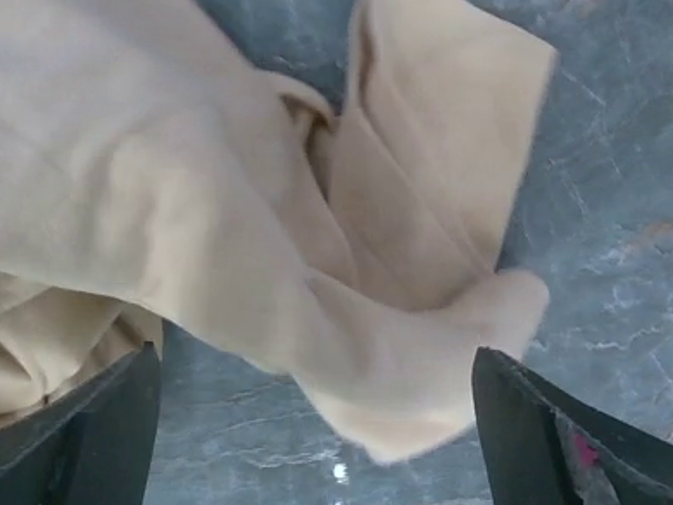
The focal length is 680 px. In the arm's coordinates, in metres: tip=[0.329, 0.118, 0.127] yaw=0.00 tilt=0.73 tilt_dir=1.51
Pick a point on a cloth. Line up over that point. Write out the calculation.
Cloth: pixel (35, 164)
Spot straight below the gripper: (305, 307)
Offset right in the picture ≈ -0.083 m
Offset up in the picture ≈ 0.046 m
Picture right, in the arm's axes = (cos(yaw), sin(yaw)) = (cos(0.00), sin(0.00)) = (1.000, 0.000)
Picture up, in the arm's axes = (-sin(yaw), cos(yaw)) = (0.000, 1.000)
Move = offset right * picture right + offset up * picture up = -0.083 * (1.000, 0.000) + 0.046 * (0.000, 1.000) = (-0.083, 0.046) m
Target = tip + move = (0.329, 0.118) + (-0.083, 0.046) = (0.246, 0.164) m
Length of the move = sqrt((-0.083)^2 + 0.046^2) = 0.095 m
Lined up before the move (within 0.02 m)? 0.095 >= 0.02, so no
